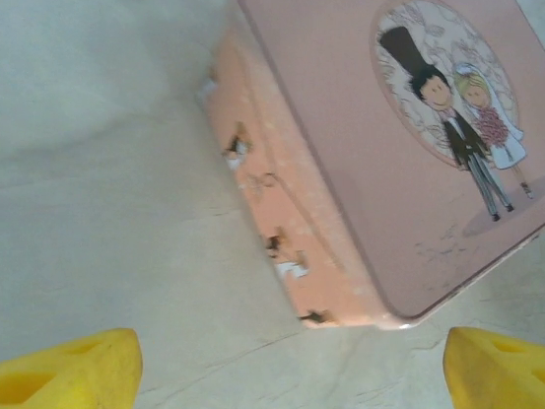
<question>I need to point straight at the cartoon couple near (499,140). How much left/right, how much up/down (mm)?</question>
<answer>right: 126 millimetres, then up: 5 millimetres</answer>
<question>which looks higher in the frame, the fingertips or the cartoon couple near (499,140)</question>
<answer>the cartoon couple near (499,140)</answer>
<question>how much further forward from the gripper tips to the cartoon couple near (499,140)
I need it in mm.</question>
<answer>156 millimetres</answer>
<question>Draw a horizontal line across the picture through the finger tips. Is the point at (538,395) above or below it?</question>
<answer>below</answer>
